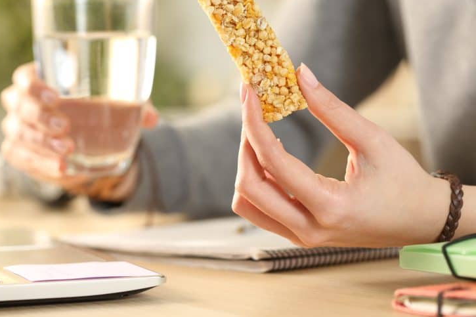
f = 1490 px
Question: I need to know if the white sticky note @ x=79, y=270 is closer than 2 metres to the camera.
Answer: Yes

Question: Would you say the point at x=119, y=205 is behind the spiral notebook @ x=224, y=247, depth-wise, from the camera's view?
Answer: Yes

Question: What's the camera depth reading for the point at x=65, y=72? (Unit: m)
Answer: About 1.22 metres

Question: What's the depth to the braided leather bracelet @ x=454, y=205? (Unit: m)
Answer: About 1.00 metres

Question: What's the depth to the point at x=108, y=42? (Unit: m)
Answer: About 1.20 metres

